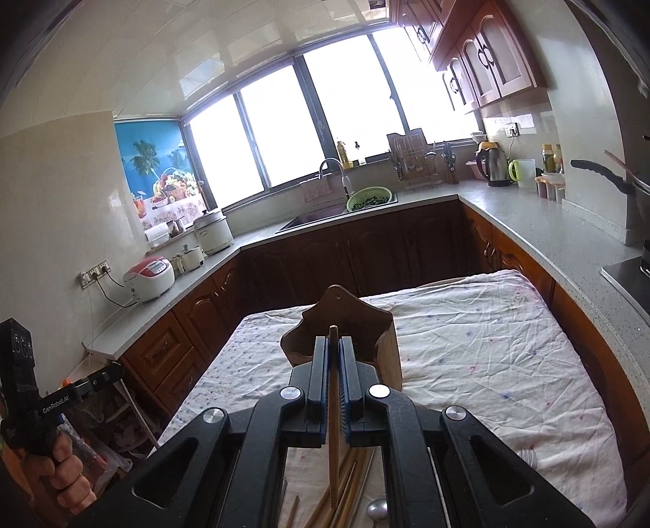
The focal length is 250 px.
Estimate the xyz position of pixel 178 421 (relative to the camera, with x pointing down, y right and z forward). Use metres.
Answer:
(0.308, -0.328, 0.400)

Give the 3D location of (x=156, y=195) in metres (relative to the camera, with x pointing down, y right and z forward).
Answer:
(-0.718, -1.493, 1.678)

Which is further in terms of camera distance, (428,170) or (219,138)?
(219,138)

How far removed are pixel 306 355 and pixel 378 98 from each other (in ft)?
6.825

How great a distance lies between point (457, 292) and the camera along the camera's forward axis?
1.732 feet

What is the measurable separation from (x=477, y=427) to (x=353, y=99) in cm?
223.8

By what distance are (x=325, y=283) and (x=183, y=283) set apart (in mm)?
899

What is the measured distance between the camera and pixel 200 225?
5.483 feet

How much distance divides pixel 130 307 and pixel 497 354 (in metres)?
1.767

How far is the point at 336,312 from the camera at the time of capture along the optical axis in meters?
0.351

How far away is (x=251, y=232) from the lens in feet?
6.827

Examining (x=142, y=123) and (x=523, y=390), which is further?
(x=142, y=123)

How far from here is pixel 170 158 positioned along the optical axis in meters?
1.823

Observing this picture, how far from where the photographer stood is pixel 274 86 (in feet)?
5.680

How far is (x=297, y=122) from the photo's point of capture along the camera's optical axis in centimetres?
187.3

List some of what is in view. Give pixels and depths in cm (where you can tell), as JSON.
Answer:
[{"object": "fork", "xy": [528, 455]}, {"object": "light wooden chopstick", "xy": [334, 427]}, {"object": "grey counter", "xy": [540, 228], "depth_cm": 54.9}, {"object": "spoon", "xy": [376, 508]}]

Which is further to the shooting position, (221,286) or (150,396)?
(221,286)

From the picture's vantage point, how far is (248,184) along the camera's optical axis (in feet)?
7.292
